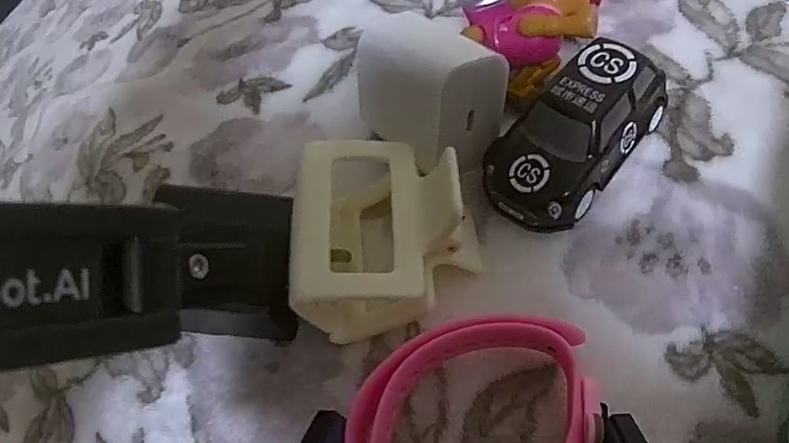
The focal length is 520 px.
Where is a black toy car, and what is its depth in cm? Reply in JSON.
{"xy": [545, 171], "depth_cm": 14.2}
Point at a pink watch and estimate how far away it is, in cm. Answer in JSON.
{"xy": [376, 407], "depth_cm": 11.8}
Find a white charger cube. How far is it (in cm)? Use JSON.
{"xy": [433, 91], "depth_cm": 13.3}
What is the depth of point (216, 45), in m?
0.226
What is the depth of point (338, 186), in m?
0.139
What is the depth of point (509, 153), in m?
0.146
